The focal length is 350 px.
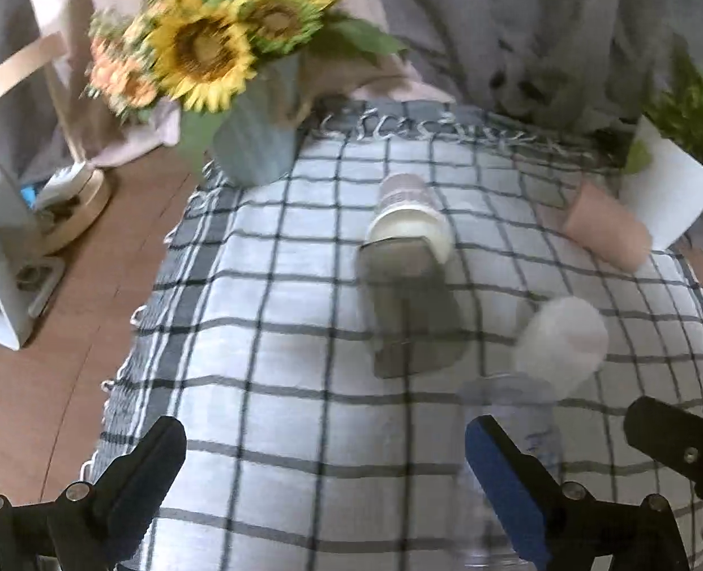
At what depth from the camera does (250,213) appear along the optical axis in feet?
1.201

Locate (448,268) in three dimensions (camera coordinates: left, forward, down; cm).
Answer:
(-9.0, 31.4, -1.7)

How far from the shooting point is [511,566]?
15.7 centimetres

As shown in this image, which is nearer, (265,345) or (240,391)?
(240,391)

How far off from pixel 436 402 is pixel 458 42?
17.33 inches

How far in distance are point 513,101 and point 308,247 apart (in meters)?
0.390

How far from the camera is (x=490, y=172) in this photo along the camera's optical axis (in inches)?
16.31

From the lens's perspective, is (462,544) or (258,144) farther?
(258,144)

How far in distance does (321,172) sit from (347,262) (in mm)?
155

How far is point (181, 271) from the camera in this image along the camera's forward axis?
0.318 meters

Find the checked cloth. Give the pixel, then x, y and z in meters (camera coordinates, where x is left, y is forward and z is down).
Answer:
(272,344), at (0.062, 0.267, 0.046)

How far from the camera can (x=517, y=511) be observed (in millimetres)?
69

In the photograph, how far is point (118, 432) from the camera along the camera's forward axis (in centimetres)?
21.7

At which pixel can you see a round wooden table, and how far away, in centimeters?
[46,344], 27.4 centimeters

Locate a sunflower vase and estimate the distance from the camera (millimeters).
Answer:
(255, 146), 353 millimeters

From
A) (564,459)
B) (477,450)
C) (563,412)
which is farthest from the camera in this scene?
(563,412)

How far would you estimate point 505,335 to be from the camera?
0.268 m

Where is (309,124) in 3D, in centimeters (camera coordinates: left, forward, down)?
(5.6, 46.1, -23.2)

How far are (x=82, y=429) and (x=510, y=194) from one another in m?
0.520

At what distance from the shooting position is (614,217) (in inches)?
11.23
